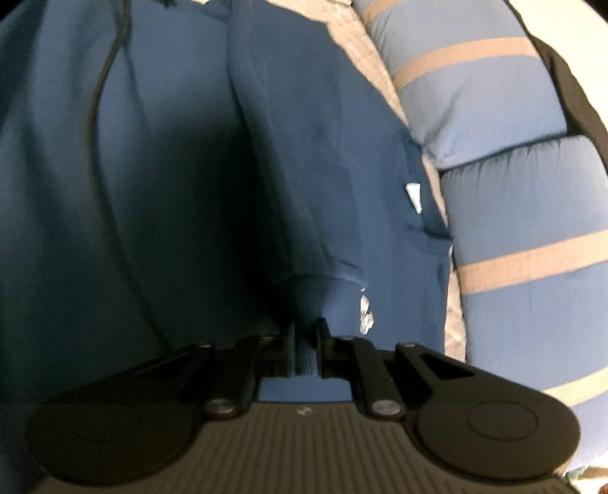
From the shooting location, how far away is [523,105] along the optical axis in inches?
12.57

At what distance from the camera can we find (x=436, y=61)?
381 millimetres

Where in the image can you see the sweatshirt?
(304, 152)

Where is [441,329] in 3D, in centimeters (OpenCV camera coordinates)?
(18.1, 9.3, 33.0)

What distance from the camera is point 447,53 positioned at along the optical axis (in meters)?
0.365

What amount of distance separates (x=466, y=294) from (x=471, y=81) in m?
0.364

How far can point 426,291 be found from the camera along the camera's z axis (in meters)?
0.337

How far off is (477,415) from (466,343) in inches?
16.52

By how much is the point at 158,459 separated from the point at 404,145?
1.396ft

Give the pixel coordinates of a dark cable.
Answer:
(92,152)

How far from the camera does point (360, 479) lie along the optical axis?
0.117 ft

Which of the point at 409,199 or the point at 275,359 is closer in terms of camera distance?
the point at 275,359

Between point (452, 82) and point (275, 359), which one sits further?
point (452, 82)

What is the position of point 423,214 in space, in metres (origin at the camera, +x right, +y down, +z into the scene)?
(0.168, -0.060, 0.369)

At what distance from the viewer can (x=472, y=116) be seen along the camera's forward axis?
1.204 ft

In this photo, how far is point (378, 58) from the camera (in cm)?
46.9

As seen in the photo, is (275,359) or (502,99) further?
(502,99)

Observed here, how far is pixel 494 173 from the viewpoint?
36.4 centimetres

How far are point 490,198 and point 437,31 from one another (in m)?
0.340
